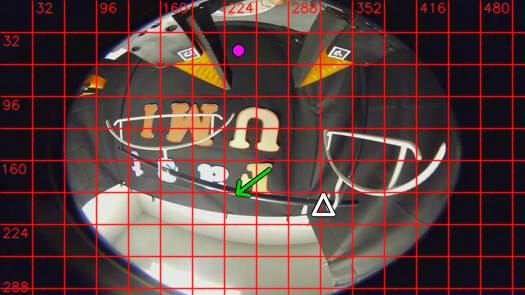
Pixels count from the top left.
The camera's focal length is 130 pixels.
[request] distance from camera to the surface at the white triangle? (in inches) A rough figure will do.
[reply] Approx. 10in
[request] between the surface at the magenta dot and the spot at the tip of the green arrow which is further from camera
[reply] The surface at the magenta dot
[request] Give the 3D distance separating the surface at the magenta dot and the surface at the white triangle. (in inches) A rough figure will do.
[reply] Approx. 43in
